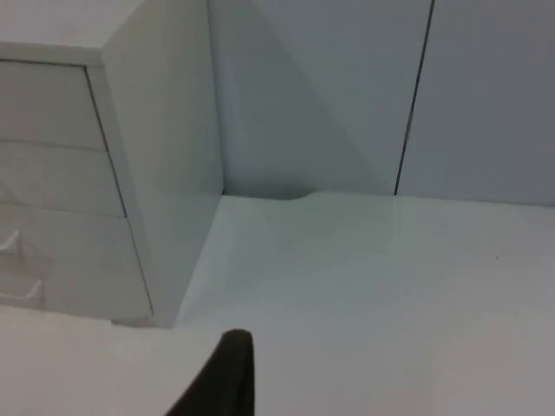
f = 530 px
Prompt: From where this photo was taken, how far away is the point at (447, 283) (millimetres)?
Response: Its depth is about 663 millimetres.

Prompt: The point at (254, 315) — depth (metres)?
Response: About 0.628 metres.

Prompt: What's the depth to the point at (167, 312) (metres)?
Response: Roughly 0.600 metres.

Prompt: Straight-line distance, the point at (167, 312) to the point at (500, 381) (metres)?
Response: ~0.368 metres

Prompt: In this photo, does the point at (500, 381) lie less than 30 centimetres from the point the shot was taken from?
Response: no

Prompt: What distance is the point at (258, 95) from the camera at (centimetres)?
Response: Somewhere near 69.8 centimetres.

